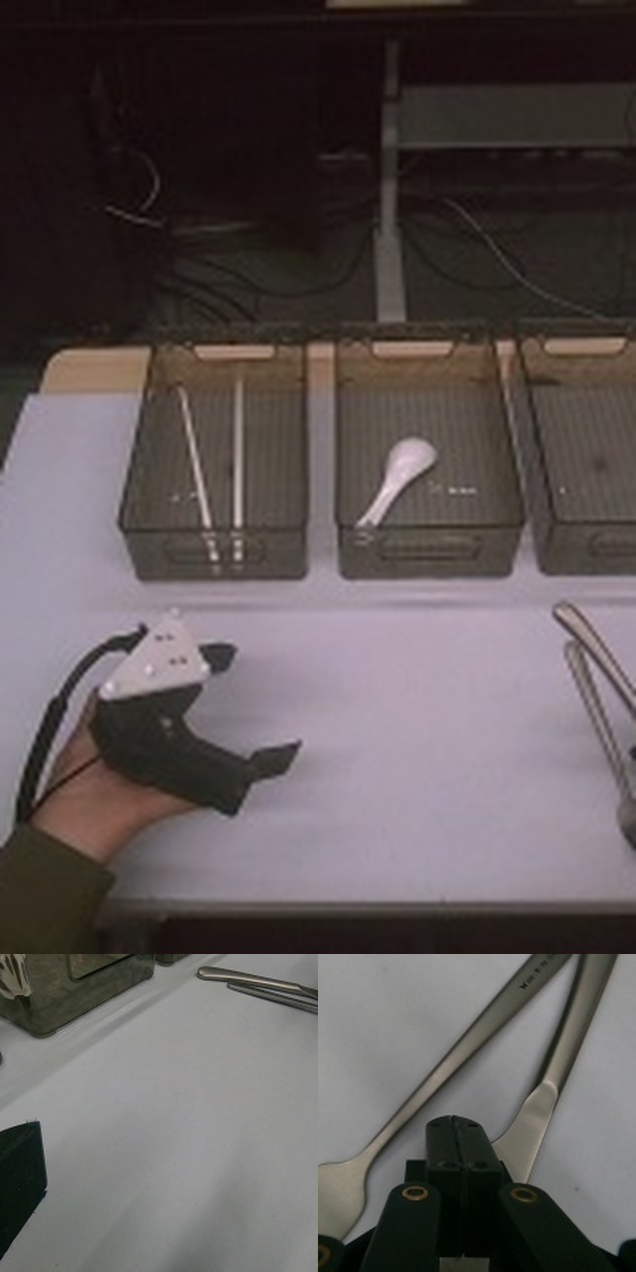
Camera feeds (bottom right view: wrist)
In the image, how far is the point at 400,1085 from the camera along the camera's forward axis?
0.369ft

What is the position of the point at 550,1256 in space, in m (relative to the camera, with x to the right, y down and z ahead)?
(0.011, 0.023, 0.052)

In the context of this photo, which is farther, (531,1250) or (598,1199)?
(598,1199)

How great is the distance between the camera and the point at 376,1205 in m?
0.10

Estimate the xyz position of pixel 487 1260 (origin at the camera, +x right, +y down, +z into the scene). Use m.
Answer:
(0.003, 0.040, 0.088)

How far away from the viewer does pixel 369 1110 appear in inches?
4.23

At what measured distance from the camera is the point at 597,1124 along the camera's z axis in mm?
127

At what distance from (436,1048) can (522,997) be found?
4.1cm

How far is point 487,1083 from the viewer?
121 millimetres

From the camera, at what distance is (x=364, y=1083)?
0.11 m

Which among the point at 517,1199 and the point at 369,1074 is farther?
the point at 369,1074

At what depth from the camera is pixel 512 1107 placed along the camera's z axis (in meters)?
0.12

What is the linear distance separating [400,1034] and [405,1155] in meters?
0.05

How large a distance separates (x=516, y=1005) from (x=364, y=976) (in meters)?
0.06

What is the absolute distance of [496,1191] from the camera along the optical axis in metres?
0.07

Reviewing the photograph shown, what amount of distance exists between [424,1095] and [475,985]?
0.169 feet

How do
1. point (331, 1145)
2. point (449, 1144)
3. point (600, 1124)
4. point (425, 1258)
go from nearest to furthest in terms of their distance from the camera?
point (425, 1258)
point (449, 1144)
point (331, 1145)
point (600, 1124)

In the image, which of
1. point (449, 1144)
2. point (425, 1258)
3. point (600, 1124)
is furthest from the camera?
point (600, 1124)

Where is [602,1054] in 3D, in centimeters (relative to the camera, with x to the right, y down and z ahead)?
(4.8, -2.3, 13.6)

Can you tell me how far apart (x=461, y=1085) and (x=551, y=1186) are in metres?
0.05

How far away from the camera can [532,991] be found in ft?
0.44

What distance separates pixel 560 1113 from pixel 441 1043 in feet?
0.17
